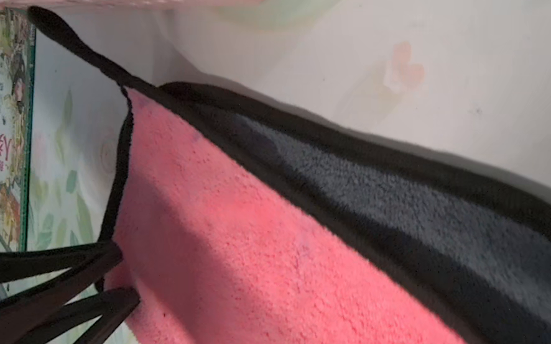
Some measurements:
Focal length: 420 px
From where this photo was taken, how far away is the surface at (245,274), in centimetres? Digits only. 20.7
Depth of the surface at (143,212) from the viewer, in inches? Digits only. 10.9
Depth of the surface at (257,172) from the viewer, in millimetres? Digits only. 195
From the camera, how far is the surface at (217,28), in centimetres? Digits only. 22.3
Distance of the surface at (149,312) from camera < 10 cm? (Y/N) N
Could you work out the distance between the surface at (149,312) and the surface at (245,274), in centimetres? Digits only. 9.5
